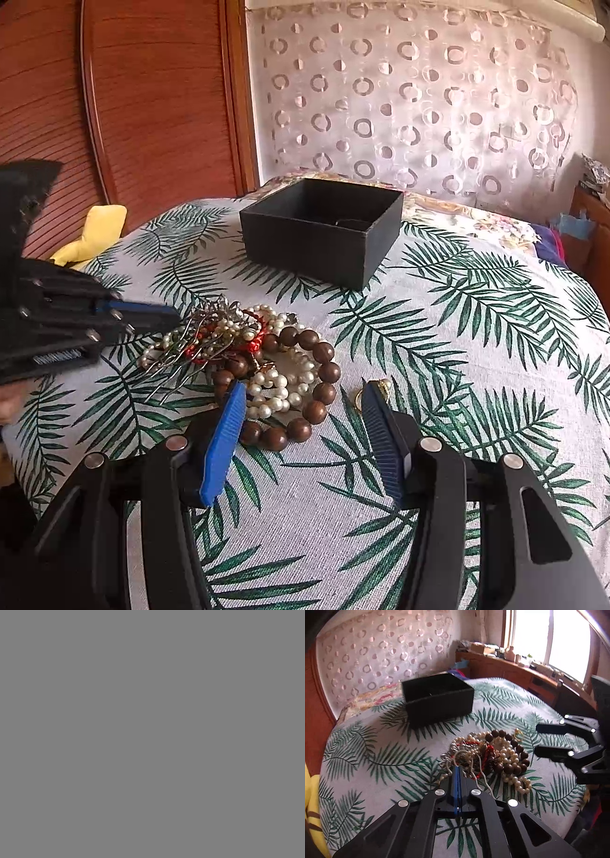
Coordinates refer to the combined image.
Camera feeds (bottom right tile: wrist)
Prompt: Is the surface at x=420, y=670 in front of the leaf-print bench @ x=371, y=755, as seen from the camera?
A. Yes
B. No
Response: B. No

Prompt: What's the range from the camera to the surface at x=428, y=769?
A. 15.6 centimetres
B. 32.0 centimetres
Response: A. 15.6 centimetres

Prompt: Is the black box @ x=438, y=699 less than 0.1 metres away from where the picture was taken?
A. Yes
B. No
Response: B. No

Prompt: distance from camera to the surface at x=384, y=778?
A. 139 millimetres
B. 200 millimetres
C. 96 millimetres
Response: A. 139 millimetres

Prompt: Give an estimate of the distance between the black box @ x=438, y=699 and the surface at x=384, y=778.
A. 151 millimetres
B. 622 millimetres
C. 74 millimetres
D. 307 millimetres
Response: A. 151 millimetres

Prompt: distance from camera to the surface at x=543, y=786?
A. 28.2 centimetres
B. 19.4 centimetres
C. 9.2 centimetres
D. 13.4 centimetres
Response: D. 13.4 centimetres

